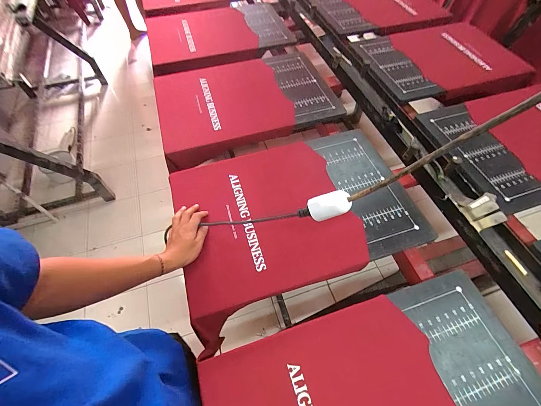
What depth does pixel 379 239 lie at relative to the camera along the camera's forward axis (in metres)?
0.649

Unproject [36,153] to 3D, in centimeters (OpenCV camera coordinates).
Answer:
(-125.8, -26.6, 143.3)

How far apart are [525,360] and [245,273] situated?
0.572m

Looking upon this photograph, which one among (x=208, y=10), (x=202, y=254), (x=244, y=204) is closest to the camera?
(x=202, y=254)

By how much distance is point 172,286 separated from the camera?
1.499m

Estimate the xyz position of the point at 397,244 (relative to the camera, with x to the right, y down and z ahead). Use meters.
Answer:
(0.304, 0.100, 0.640)

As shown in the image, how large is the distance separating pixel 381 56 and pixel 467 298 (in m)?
1.003

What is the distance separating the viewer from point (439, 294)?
57.7 cm

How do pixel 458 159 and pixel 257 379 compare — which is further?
pixel 458 159

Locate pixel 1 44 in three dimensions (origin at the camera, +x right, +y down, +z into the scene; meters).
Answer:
(-1.028, -0.604, 1.019)

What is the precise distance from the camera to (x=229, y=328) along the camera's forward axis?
4.565 ft

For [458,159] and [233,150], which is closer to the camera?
[458,159]

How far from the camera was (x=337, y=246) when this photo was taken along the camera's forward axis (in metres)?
0.634

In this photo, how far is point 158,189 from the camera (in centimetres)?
189.2

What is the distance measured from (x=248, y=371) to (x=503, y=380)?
47.1cm

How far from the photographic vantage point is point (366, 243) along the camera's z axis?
643 millimetres

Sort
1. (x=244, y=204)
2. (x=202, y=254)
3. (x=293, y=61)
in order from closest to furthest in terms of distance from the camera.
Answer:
1. (x=202, y=254)
2. (x=244, y=204)
3. (x=293, y=61)

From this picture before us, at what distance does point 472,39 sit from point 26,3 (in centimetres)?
223.8

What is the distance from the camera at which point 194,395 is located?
0.523 meters

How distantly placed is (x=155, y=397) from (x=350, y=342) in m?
0.351

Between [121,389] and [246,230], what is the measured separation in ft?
1.309

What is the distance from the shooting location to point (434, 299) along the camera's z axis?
572 millimetres

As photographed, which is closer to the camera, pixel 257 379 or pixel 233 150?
pixel 257 379
